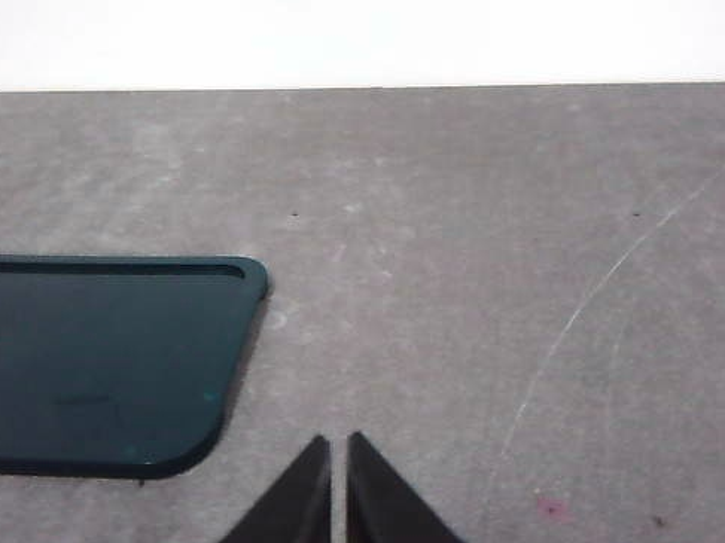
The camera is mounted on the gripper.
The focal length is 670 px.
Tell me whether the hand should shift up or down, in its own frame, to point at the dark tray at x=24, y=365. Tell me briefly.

Go down.

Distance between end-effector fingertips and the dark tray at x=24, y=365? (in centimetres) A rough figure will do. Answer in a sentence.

The dark tray at x=24, y=365 is located 26 centimetres from the end effector's fingertips.

